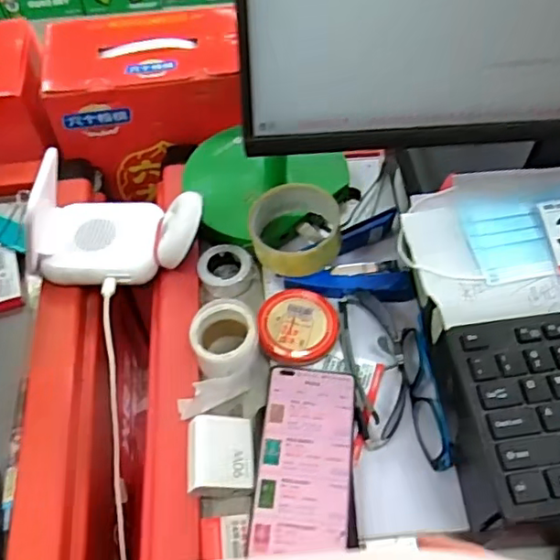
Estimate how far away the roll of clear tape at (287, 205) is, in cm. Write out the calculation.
Edge pixels: (248, 230), (340, 230)
Physical span: about 8.6 cm
Span in pixels = 340 - 248 = 92 px
Focal length: about 590 px
Depth = focal length * physical span / span in pixels = 590 * 8.6 / 92 = 55.2 cm
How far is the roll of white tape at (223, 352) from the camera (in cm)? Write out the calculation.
Edge pixels: (222, 298), (203, 413)
Physical span: about 10.0 cm
Span in pixels = sqrt((222 - 203)^2 + (413 - 298)^2) = 117 px
Depth = focal length * physical span / span in pixels = 590 * 10.0 / 117 = 50.4 cm
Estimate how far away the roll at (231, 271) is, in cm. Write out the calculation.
Edge pixels: (196, 271), (258, 271)
Physical span: about 6.1 cm
Span in pixels = 258 - 196 = 62 px
Depth = focal length * physical span / span in pixels = 590 * 6.1 / 62 = 58.0 cm
